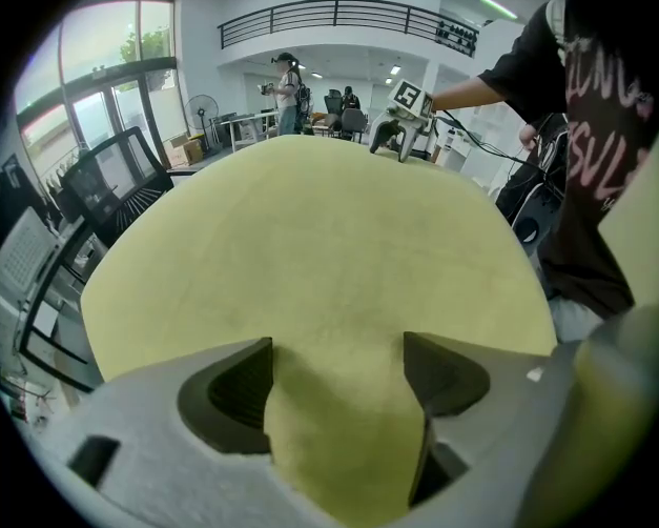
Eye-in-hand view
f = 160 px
The point at x=230, y=195 or the point at x=215, y=133: which one is farther away from the camera?

point at x=215, y=133

Estimate depth: the point at x=222, y=173. (in inches) Leave out the unit.

10.0

Between the point at x=215, y=133 and the point at x=230, y=195, how far is it, in inches? Leave out the unit.

190.9

